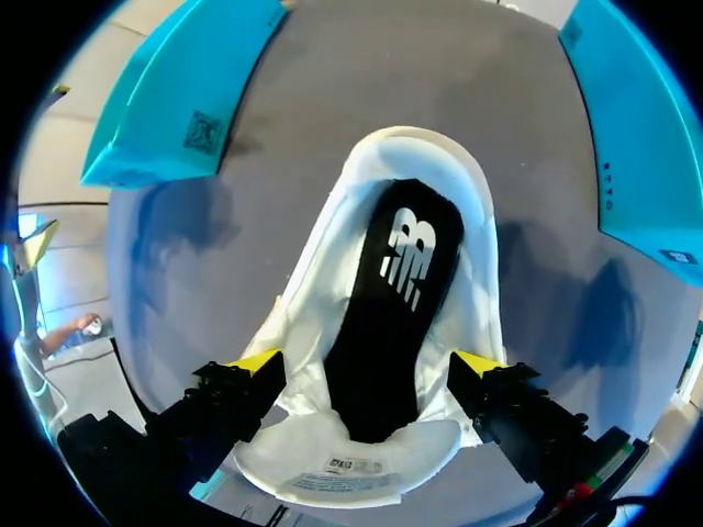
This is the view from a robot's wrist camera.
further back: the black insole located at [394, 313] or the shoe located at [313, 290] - the black insole
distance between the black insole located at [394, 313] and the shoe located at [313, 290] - 5.4 centimeters
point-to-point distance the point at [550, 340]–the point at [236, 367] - 24.3 centimeters
